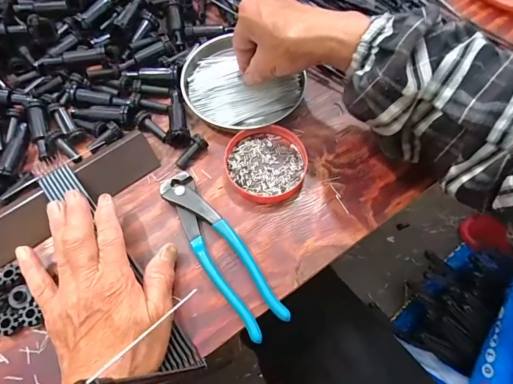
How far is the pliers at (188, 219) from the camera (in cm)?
31.5
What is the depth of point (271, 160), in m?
0.345
